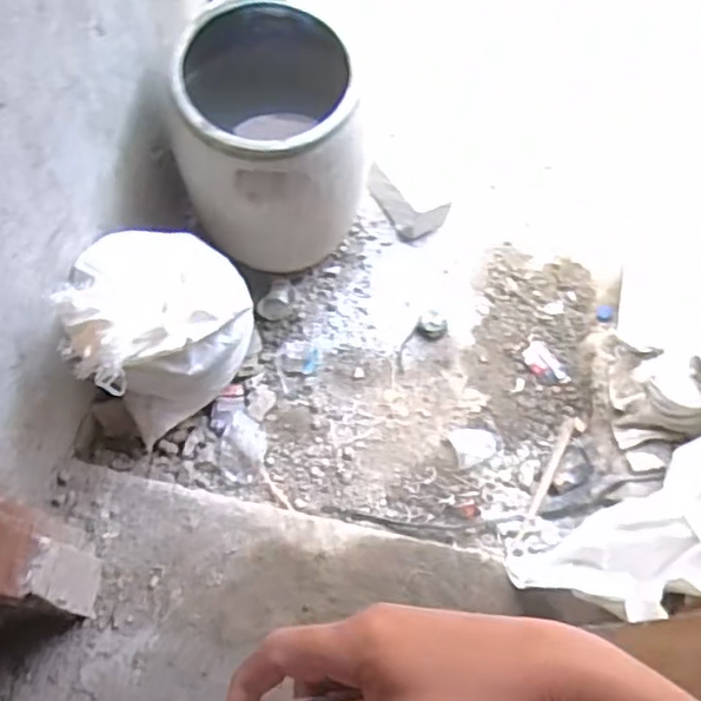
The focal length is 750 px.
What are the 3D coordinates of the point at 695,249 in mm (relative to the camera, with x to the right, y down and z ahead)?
(691, -203, 1495)

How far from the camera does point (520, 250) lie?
163.4cm

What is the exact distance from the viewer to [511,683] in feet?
0.966

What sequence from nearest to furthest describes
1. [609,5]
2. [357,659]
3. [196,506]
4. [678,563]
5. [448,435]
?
[357,659]
[678,563]
[196,506]
[448,435]
[609,5]

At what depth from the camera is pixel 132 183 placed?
131.7 centimetres

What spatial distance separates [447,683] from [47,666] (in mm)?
1180

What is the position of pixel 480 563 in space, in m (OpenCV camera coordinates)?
(0.234, 0.385, 1.348)

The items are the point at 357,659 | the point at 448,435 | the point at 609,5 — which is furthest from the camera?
the point at 609,5

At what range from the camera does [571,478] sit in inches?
56.87

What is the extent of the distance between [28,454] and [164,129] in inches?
23.41

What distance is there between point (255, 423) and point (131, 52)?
71.1 centimetres

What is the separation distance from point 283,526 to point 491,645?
3.558ft

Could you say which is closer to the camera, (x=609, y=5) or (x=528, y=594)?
(x=528, y=594)

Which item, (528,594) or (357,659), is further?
(528,594)

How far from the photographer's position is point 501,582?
52.20 inches

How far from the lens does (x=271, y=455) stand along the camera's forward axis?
1481 millimetres

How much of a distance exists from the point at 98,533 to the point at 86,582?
0.298ft

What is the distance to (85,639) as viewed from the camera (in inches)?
50.29

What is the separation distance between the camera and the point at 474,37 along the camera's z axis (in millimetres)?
2009

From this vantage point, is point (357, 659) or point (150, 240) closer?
point (357, 659)

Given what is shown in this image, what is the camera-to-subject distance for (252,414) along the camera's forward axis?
1.500 m

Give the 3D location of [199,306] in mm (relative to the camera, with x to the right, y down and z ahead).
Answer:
(-247, -71, 1224)

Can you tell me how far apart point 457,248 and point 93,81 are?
0.828 metres
